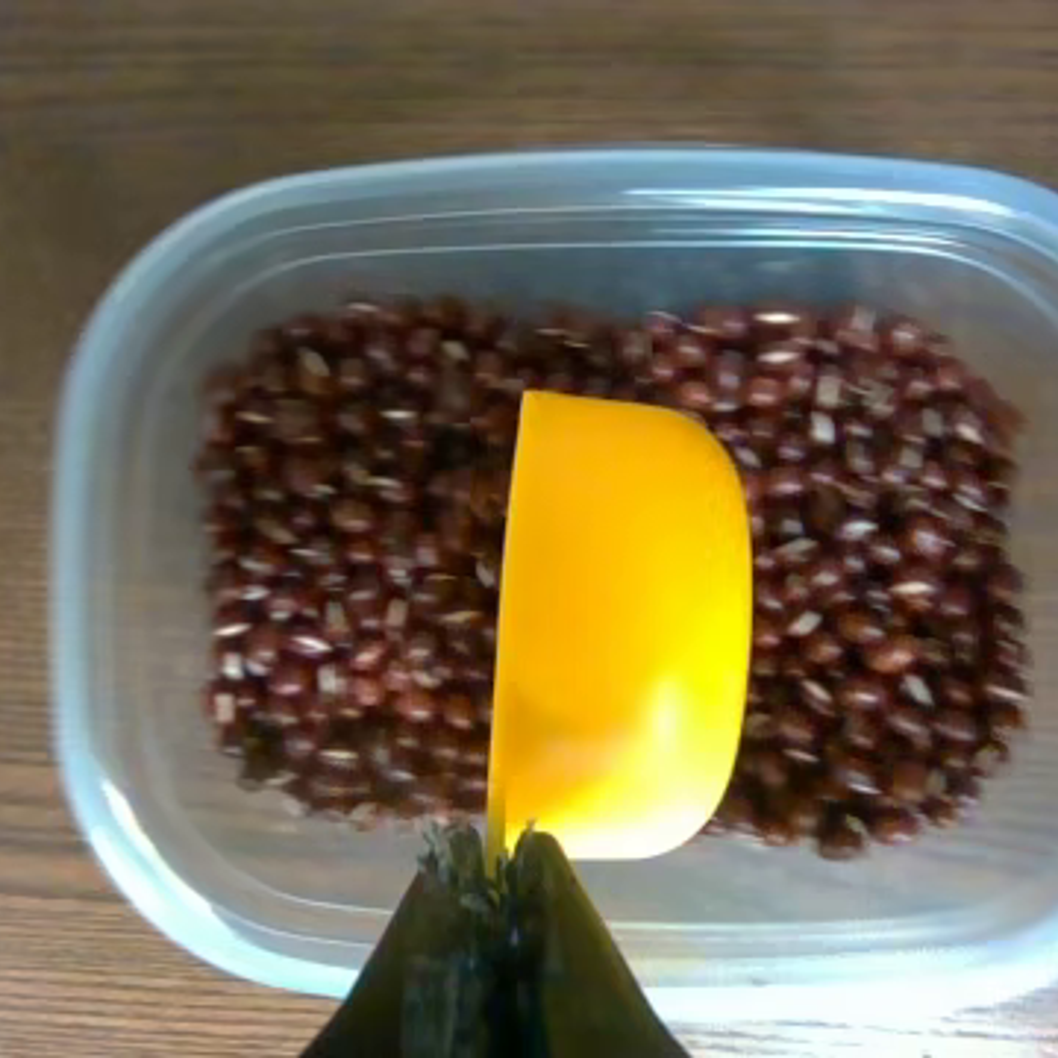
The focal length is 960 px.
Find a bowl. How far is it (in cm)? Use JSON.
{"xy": [724, 894], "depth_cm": 16.2}
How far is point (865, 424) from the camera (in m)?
0.161
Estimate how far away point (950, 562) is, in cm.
16.0
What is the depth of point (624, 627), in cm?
10.7
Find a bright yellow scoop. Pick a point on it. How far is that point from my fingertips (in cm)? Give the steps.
Where the fingertips would meet: pixel (507, 878), depth ~ 9.5 cm
Bright yellow scoop: pixel (624, 606), depth ~ 10.8 cm
Ahead = object depth - fingertip depth = 10.8 - 9.5 = 1.3 cm
Right of the fingertips ~ 1.3 cm
Down from the fingertips ~ -2.6 cm
Total distance = sqrt(ahead**2 + right**2 + down**2) = sqrt(1.3**2 + 1.3**2 + (-2.6)**2) = 3.2 cm
